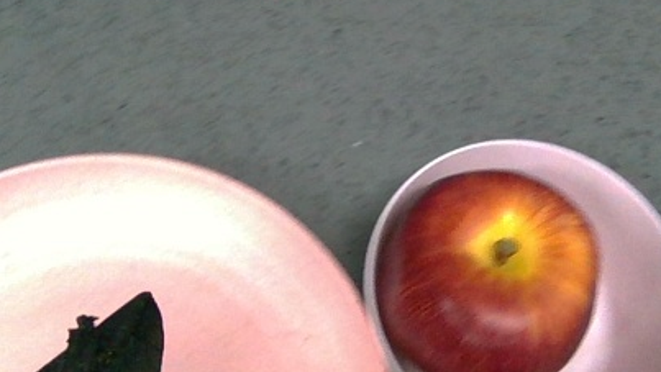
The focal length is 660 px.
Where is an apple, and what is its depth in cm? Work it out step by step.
Pixel: (487, 266)
Edges: (378, 265), (592, 296)
Size in the image = sqrt((592 - 378)**2 + (296 - 265)**2) = 216 px
Real size ~ 7.3 cm
Depth = focal length * real size / size in the image = 660 * 7.3 / 216 = 22.3 cm
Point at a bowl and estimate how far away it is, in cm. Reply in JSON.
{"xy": [625, 369], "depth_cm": 24.8}
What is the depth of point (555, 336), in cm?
21.1
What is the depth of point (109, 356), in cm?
8.2
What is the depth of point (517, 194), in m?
0.229
